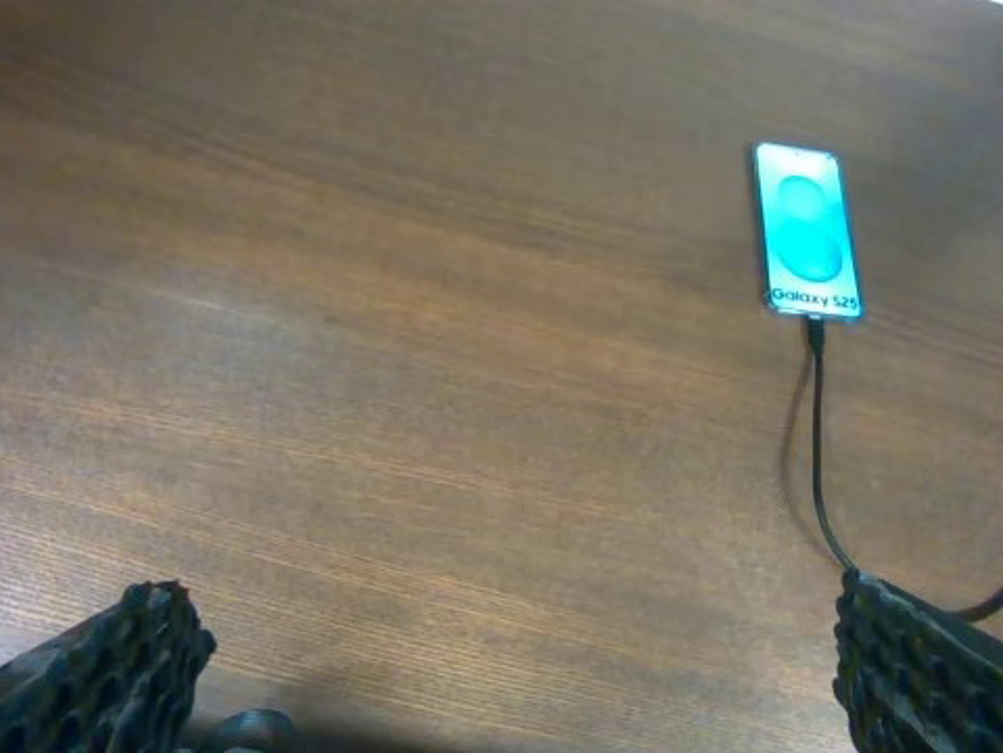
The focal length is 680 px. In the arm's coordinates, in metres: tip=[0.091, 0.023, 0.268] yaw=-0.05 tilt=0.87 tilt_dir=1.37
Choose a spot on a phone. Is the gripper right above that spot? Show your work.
Phone: pixel (813, 291)
Where the gripper would land: (425, 652)
Gap right in the image: about 0.253 m
Gap up in the image: about 0.239 m
Image right, in the arm's axes = (cos(yaw), sin(yaw)) = (cos(-0.05), sin(-0.05)) = (0.999, -0.050)
Image up, in the arm's axes = (-sin(yaw), cos(yaw)) = (0.050, 0.999)
Move = gap right * image right + gap up * image up = 0.253 * (0.999, -0.050) + 0.239 * (0.050, 0.999) = (0.265, 0.226) m
New position = tip + move = (0.091, 0.023) + (0.265, 0.226) = (0.356, 0.249) m
Distance to move = sqrt(0.265^2 + 0.226^2) = 0.348 m
Lined up (within 0.02 m)? 0.348 >= 0.02, so no
